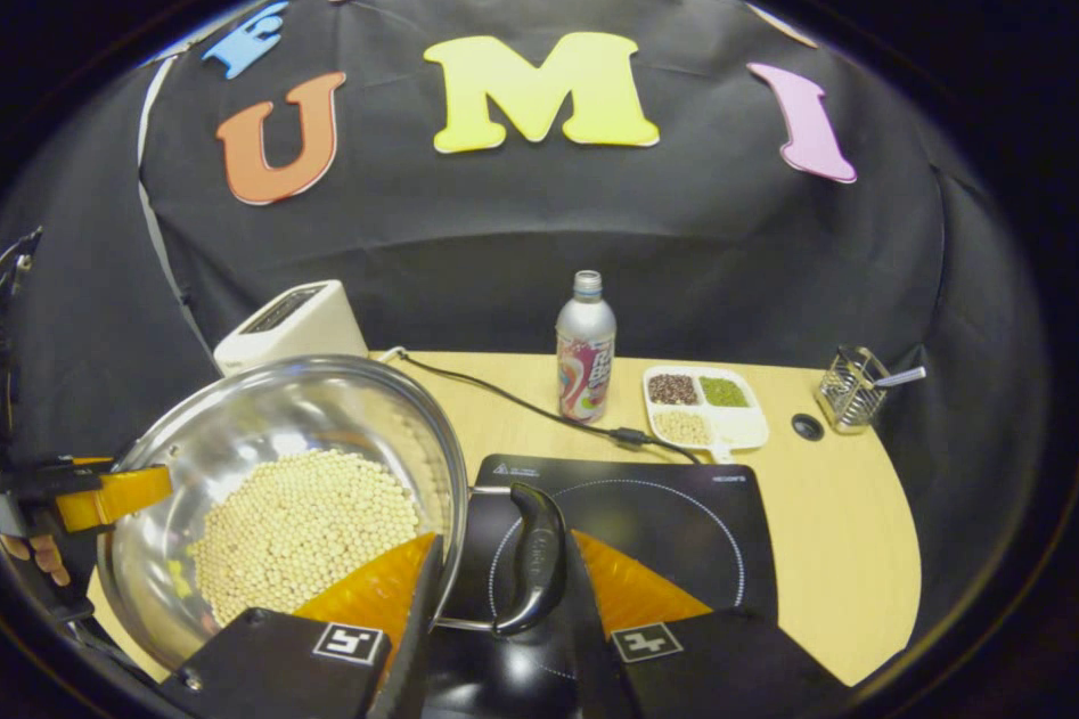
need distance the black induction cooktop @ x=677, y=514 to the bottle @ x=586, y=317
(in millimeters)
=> Looks like 233 mm.
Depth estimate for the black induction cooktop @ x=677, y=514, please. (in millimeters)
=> Around 267 mm.
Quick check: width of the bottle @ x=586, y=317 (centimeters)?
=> 6.1 cm or so.
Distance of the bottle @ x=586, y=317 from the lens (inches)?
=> Around 14.2 in.
